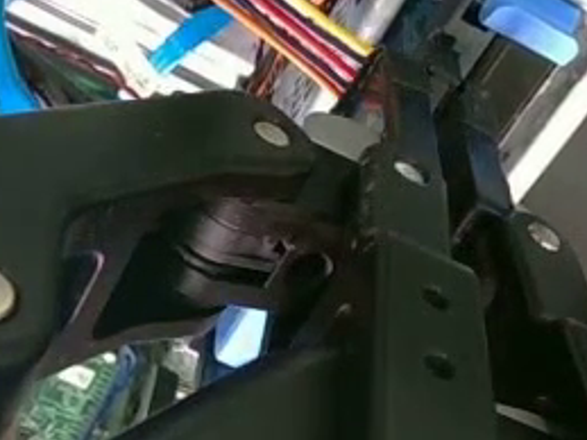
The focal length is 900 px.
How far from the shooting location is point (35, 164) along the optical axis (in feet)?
0.297

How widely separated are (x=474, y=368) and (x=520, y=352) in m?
0.028

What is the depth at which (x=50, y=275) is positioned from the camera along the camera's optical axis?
8.0 cm

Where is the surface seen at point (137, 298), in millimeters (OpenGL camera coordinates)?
(-18, -9, -110)

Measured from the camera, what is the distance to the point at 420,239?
0.108m

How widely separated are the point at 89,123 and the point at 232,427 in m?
0.039

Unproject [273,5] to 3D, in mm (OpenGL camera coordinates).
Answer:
(-4, 39, -161)

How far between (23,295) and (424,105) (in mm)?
84

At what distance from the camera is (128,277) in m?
0.110

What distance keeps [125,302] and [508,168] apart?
0.291ft

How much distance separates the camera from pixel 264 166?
0.364 ft

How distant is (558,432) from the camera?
0.095 m

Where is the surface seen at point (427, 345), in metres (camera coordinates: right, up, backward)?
(0.013, -0.012, -0.086)

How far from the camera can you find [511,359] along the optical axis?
0.374 feet

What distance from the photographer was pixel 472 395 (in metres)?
0.083

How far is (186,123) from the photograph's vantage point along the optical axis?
0.354 ft
